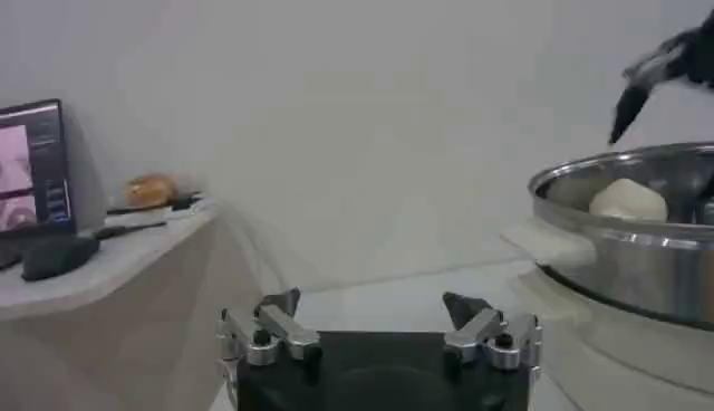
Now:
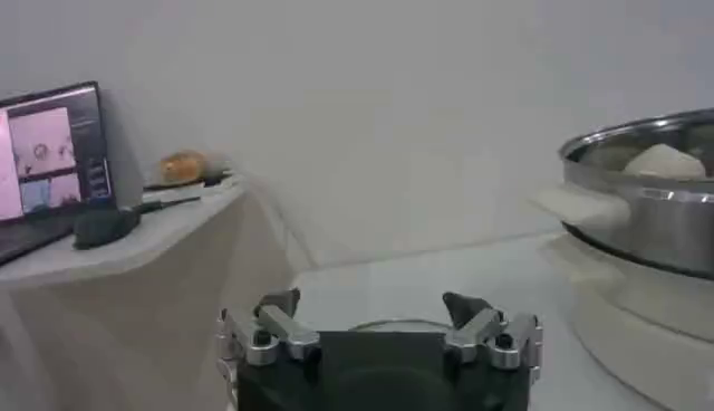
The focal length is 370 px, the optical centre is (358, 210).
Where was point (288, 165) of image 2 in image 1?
[260, 189]
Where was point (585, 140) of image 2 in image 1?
[553, 173]
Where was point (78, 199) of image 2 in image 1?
[34, 222]
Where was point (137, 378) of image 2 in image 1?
out of view
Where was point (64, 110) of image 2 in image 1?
[22, 128]
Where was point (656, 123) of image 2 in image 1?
[619, 157]
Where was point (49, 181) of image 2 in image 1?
[3, 203]
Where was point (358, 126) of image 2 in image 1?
[332, 151]
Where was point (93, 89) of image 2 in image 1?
[55, 107]
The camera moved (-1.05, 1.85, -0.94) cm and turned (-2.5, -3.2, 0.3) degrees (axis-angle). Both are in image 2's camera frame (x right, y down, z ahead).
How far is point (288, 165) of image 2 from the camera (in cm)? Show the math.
Match in image 1: (260, 189)
Lens distortion: small
Without the rotation = (260, 189) rotated by (2.5, 3.2, -0.3) degrees = (281, 174)
Parallax in y = 174 - 165 = 9 px, too small to triangulate
Depth by eye ≈ 73.7 cm
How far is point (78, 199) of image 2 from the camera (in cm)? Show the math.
Match in image 1: (34, 222)
Lens distortion: small
Without the rotation = (34, 222) rotated by (2.5, 3.2, -0.3) degrees = (69, 207)
Parallax in x = 69 - 78 = -9 px, too small to triangulate
Depth by eye ≈ 74.5 cm
